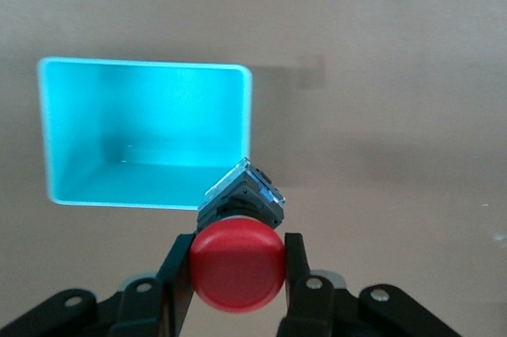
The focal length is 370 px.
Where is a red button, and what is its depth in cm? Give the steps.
Location: (237, 256)
Endpoints: (237, 218), (237, 312)
Size in the image = 312 - 218 = 94 px
Physical size ≈ 3.8 cm
Distance from the camera = focal length · physical size / size in the image = 370 · 3.8 / 94 = 15.0 cm
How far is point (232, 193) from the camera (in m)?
0.19
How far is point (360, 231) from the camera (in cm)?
36.7
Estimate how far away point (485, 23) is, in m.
0.32
